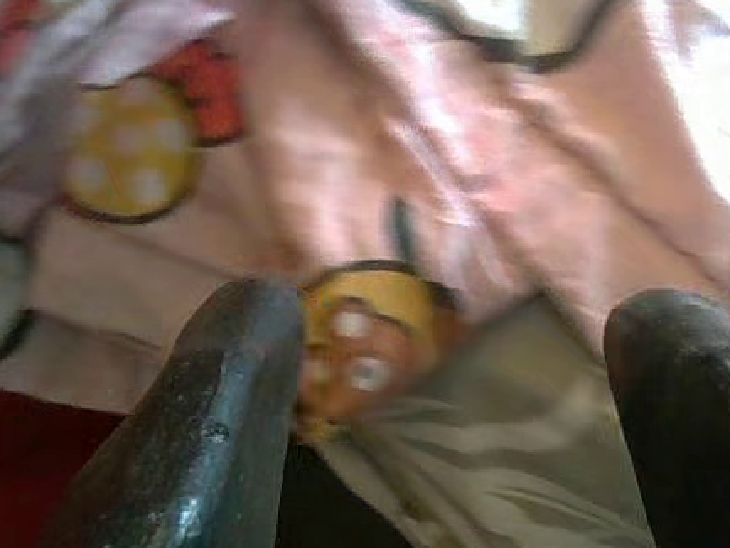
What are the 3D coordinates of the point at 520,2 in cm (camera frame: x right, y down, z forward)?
(7.0, -12.4, 30.5)

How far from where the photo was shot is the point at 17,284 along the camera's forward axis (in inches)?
12.48

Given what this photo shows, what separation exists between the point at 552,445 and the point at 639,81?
6.68 inches

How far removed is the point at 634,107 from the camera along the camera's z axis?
0.946 ft

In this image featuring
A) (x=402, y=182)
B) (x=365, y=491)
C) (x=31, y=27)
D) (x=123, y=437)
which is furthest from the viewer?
(x=365, y=491)

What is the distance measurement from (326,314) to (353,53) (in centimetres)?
11.0

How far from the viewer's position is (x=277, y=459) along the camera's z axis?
80mm

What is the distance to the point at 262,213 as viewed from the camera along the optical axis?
28.1cm

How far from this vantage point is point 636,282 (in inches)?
10.88

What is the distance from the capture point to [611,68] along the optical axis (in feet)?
0.966

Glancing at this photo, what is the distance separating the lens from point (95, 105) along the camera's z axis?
303 mm

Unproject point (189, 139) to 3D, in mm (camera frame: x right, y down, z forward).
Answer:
(-75, -57, 290)

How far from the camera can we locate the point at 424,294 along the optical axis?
0.878 feet

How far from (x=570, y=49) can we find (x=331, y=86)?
0.111 metres

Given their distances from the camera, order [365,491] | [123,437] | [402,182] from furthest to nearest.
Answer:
[365,491] → [402,182] → [123,437]

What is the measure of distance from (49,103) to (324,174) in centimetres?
15.6

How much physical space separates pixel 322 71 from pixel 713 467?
246 millimetres

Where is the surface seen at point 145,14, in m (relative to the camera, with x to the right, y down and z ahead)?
(-0.102, -0.121, 0.320)

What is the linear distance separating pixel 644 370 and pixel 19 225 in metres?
0.317

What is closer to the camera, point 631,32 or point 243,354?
point 243,354

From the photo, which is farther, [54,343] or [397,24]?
[54,343]

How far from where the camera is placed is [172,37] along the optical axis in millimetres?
311

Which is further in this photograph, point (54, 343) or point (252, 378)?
point (54, 343)
